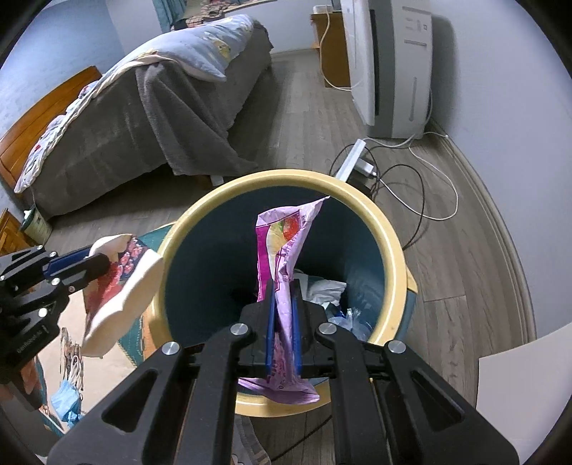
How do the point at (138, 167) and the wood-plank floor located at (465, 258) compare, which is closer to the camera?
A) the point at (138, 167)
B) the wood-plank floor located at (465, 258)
B
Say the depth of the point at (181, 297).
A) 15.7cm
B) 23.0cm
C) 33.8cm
B
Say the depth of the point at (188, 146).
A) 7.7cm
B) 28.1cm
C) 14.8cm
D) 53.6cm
D
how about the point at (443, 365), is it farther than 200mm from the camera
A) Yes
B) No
A
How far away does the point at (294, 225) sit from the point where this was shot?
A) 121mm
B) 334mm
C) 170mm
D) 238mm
A
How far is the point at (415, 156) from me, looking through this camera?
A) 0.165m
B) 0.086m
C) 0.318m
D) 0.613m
D
